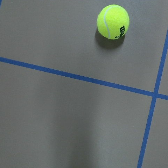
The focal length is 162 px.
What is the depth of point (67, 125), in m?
0.366
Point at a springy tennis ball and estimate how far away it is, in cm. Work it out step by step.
Position in the image: (113, 21)
Endpoints: (98, 14), (127, 29)
Size in pixels = sqrt((127 - 98)**2 + (29 - 14)**2) = 33 px
Physical size ~ 6.7 cm
Distance = focal length * physical size / size in pixels = 162 * 6.7 / 33 = 32.9 cm
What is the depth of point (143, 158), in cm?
36.7
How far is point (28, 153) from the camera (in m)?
0.361
